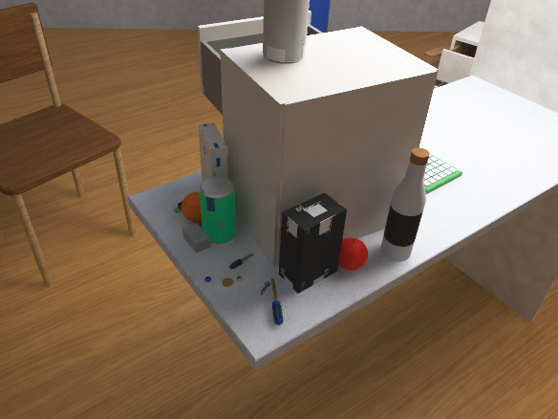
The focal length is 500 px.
Of the block @ x=196, y=237 and the spot at x=456, y=177, the lower depth value goes to the block @ x=196, y=237.
Of the can @ x=285, y=23 and the spot at x=196, y=120, the lower depth value goes to the can @ x=285, y=23.
Of the spot at x=544, y=143 and the bottle @ x=406, y=209, the lower depth value goes to the bottle @ x=406, y=209.
Of the spot at x=93, y=283 and the spot at x=283, y=209, the lower depth value goes to the spot at x=283, y=209.
The Euclidean distance from the bottle @ x=406, y=209 to the block @ x=196, y=237 measures 0.398 meters.
The photo places the spot at x=259, y=242 at a depth of 0.985 meters.
The distance between the camera and the spot at x=313, y=261 comes out to 0.880 meters.
